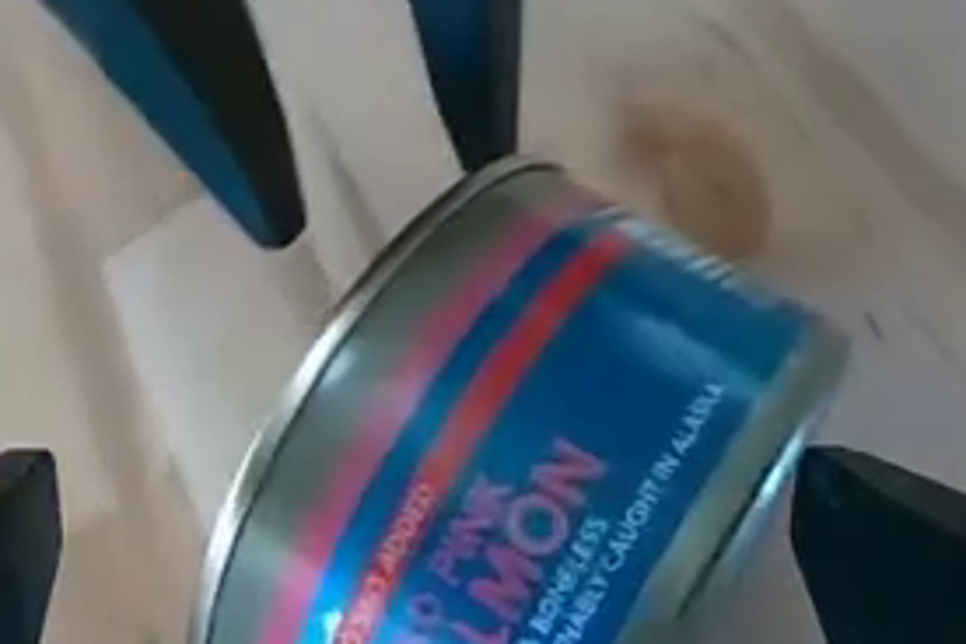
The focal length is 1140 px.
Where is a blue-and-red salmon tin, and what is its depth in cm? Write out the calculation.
Position in the image: (533, 509)
Endpoints: (290, 387), (681, 621)
Apparent span = sqrt((681 - 290)**2 + (621 - 387)**2) = 456 px
True span ~ 4.4 cm
Depth = focal length * true span / apparent span = 1140 * 4.4 / 456 = 11.0 cm
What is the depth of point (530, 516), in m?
0.11
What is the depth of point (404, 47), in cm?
22.5
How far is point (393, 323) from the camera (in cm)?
11.6
